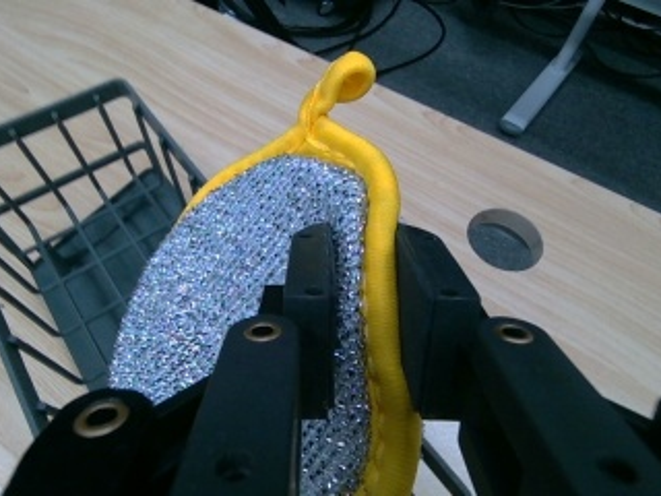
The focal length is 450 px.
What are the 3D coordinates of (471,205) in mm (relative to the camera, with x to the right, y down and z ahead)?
(98, -29, 312)

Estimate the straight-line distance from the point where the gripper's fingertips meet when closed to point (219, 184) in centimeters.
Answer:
5.1

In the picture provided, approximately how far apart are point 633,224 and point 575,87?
1.329m

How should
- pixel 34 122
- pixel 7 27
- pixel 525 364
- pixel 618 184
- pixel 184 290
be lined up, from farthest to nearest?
pixel 618 184, pixel 7 27, pixel 34 122, pixel 184 290, pixel 525 364

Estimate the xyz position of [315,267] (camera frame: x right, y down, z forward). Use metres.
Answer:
(-0.003, 0.004, 0.085)

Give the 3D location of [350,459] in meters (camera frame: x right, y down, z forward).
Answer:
(0.004, 0.042, 0.089)

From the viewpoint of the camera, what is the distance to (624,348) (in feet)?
0.856

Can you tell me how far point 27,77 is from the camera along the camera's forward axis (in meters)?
0.366

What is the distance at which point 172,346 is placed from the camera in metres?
0.123

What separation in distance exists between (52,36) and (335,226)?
0.428m

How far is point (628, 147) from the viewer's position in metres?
1.282

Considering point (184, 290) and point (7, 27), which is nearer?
point (184, 290)

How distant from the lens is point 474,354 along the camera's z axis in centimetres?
7.2

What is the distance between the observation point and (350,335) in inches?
3.64

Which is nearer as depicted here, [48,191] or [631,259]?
[48,191]

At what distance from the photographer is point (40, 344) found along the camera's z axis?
0.247m

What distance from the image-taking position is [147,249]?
0.793 feet

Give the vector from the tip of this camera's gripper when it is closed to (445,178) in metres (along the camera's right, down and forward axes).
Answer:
(0.075, -0.056, 0.212)

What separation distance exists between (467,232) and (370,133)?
0.357 ft

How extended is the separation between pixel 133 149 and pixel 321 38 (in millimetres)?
1380

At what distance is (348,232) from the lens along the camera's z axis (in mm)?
101

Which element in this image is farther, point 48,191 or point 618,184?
point 618,184

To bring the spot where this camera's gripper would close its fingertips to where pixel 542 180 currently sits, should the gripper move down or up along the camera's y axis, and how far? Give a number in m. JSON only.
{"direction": "up", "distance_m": 0.055}

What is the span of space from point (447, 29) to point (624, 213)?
1.430 m

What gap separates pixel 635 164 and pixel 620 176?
0.074 metres

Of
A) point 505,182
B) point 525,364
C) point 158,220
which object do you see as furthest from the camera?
point 505,182

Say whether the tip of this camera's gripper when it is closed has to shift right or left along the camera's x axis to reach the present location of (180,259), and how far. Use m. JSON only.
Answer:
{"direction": "left", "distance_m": 0.051}
